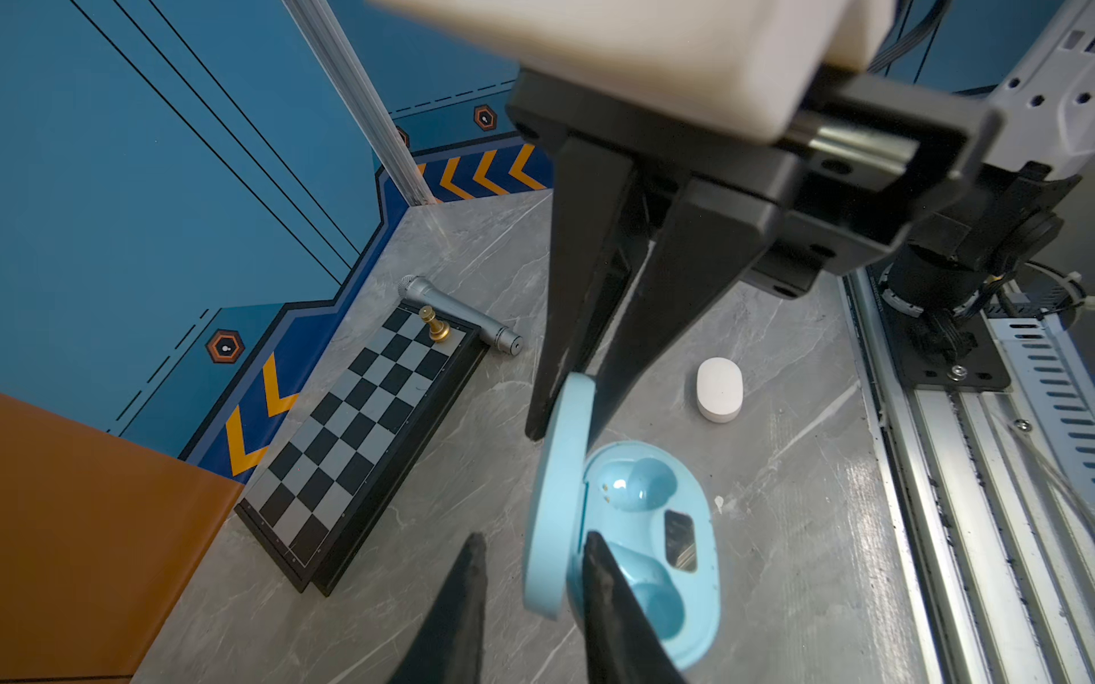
The 3D distance between the chessboard at (361, 438) and the white case at (719, 389) comes to 39.8 cm.
Of the chessboard and the microphone, the camera is closer to the chessboard.
In the real world, the longest dimension of the white case is about 6.2 cm.
Relative to the camera, the white case sits at a depth of 37.1 cm.
